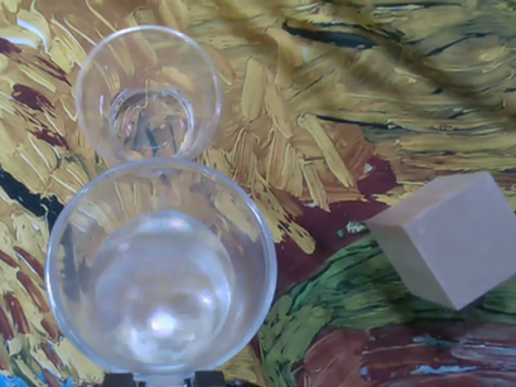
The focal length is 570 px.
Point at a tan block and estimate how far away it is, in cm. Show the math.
Location: (454, 240)
Edges: (398, 274), (509, 205)
Apparent size = sqrt((509 - 398)^2 + (274 - 205)^2) = 131 px
Physical size: about 7.9 cm
Depth = focal length * physical size / apparent size = 570 * 7.9 / 131 = 34.4 cm
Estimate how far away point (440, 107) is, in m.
0.375
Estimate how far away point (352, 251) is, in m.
0.387
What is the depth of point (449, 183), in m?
0.356
